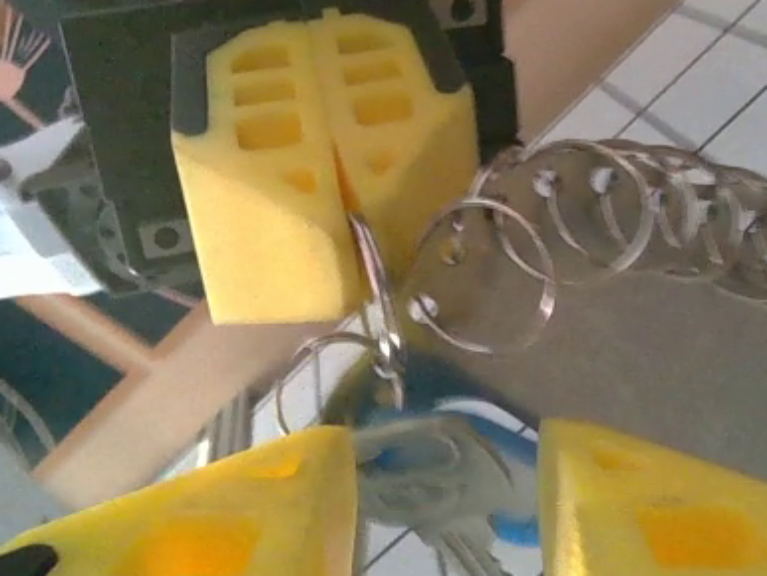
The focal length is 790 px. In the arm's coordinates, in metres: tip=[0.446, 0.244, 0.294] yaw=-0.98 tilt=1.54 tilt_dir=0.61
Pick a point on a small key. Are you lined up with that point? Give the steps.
Small key: at (440, 455)
Where the gripper would land if lowered vertically: below the picture
Gap right in the picture ≈ -0.009 m
Gap up in the picture ≈ 0.013 m
Picture right, in the arm's axes = (cos(yaw), sin(yaw)) = (cos(-0.98), sin(-0.98)) = (0.557, -0.830)
Picture up, in the arm's axes = (-sin(yaw), cos(yaw)) = (0.830, 0.557)
Move = gap right × picture right + gap up × picture up = -0.009 × (0.557, -0.830) + 0.013 × (0.830, 0.557) = (0.006, 0.015) m
New position = tip + move = (0.446, 0.244) + (0.006, 0.015) = (0.452, 0.259) m
Distance to move = √(0.006² + 0.015²) = 0.016 m
Lined up (within 0.02 m)? 0.016 < 0.02, so yes
